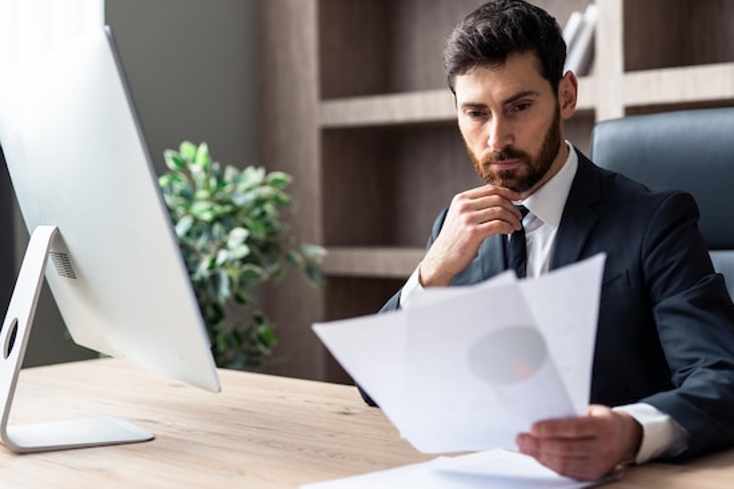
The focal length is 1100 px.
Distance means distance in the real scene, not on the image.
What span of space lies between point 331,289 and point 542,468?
9.34 ft

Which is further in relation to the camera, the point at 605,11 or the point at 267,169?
the point at 267,169

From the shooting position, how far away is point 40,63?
138cm

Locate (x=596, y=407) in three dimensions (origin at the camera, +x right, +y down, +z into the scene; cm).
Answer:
(23, 17, 113)

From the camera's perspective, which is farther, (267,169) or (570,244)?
(267,169)

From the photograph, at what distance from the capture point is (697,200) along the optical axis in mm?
1797

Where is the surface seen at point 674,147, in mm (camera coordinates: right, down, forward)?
(506, -160, 1819)

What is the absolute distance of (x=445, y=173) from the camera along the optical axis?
13.1 ft

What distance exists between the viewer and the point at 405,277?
3.80 m

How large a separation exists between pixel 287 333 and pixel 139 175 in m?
2.87

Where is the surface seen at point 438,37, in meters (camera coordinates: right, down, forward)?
(0.26, -0.74, 3.98)

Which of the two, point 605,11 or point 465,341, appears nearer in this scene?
point 465,341

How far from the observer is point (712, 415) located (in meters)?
1.23

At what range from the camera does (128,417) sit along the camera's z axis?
1.53 metres

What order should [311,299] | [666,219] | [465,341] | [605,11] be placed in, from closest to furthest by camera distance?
[465,341]
[666,219]
[605,11]
[311,299]

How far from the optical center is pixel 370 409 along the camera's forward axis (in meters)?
1.53

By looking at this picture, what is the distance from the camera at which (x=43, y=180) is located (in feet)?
4.69

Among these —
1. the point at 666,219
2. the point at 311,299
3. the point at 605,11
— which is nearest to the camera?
the point at 666,219

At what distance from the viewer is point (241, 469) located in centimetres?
120

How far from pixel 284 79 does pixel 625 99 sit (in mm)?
1371

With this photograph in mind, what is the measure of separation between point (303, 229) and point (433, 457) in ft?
9.11

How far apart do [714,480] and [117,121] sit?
2.39 ft

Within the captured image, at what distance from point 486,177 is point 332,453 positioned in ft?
1.69
